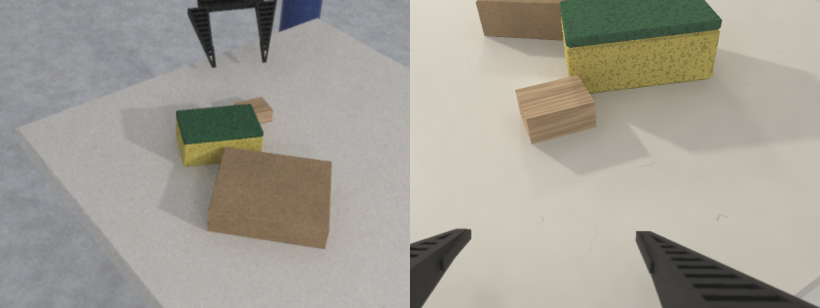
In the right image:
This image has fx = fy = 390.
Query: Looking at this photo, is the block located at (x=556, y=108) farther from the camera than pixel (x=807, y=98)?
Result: nope
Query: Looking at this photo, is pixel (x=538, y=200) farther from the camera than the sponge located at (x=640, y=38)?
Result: nope
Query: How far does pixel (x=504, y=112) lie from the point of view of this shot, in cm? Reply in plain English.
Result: The estimated depth of pixel (x=504, y=112) from the camera is 24.5 centimeters.
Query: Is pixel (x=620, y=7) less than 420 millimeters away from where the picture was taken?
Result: yep
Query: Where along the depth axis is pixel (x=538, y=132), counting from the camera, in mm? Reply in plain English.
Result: The distance from the camera to pixel (x=538, y=132) is 217 millimeters.
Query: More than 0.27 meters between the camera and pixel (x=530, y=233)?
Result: nope
